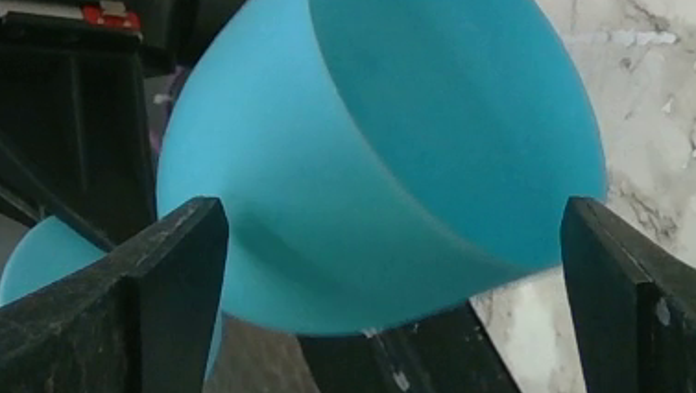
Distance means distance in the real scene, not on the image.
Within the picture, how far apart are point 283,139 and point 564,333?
287 millimetres

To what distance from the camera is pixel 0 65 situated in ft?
0.882

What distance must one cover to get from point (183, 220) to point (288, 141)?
0.078 feet

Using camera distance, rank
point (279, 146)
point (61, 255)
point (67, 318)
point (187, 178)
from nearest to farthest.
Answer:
point (67, 318)
point (279, 146)
point (187, 178)
point (61, 255)

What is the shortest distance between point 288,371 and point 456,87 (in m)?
0.384

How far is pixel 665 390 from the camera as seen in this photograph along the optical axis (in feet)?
0.282

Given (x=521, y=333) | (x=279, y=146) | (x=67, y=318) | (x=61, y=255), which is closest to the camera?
(x=67, y=318)

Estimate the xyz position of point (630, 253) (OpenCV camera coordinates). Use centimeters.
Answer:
(3.8, 0.8, 10.7)

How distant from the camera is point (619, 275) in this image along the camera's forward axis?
4.05 inches

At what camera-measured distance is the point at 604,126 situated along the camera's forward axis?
380 millimetres

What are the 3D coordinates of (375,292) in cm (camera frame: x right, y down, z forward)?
(0.6, 1.8, 15.6)

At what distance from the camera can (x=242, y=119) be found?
0.154 meters

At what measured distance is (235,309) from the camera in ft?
0.580

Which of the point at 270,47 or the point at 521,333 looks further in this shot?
the point at 521,333

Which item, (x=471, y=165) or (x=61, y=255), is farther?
(x=61, y=255)

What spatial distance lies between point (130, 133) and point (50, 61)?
0.118ft

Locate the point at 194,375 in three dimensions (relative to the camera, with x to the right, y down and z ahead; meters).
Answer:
(-0.024, 0.028, 0.133)

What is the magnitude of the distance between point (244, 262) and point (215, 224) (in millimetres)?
21

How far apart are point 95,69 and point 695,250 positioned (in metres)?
0.261

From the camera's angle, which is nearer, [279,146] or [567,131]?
[279,146]

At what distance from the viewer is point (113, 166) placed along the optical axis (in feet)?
0.936

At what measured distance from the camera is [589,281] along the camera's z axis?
0.124 metres

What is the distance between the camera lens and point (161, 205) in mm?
181
